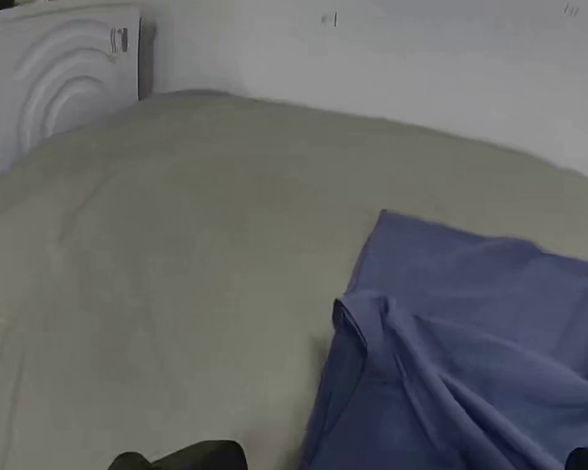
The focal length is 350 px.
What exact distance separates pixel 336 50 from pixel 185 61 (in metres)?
0.529

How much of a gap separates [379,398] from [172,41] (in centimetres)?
130.0

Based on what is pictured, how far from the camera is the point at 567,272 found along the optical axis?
0.264 meters

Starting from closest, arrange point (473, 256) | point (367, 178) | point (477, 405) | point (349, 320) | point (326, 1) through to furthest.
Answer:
point (477, 405) < point (349, 320) < point (473, 256) < point (367, 178) < point (326, 1)

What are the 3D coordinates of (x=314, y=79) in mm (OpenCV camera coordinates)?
(36, -465, 999)

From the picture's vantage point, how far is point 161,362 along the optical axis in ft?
0.685

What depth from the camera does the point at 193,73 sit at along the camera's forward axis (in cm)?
112.7

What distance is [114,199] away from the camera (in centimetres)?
40.4

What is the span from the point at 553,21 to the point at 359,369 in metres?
1.033

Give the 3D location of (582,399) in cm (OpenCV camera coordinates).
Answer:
(17.9, 10.3, 14.9)

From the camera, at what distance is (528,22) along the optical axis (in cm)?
69.6

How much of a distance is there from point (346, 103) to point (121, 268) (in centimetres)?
86.7

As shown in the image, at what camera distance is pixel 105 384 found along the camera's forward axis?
194 mm

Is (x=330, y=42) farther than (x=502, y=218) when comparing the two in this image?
Yes

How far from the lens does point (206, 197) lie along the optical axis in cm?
39.8

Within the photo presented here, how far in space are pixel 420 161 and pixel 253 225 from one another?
356 millimetres

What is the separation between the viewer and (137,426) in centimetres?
17.1

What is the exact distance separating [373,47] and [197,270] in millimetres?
872

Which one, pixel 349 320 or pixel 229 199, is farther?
pixel 229 199

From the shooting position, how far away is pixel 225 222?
0.351m

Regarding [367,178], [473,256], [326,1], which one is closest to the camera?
[473,256]

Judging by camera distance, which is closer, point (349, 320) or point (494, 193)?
point (349, 320)

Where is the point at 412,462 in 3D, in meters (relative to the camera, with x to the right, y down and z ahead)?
(0.054, 0.115, 0.144)
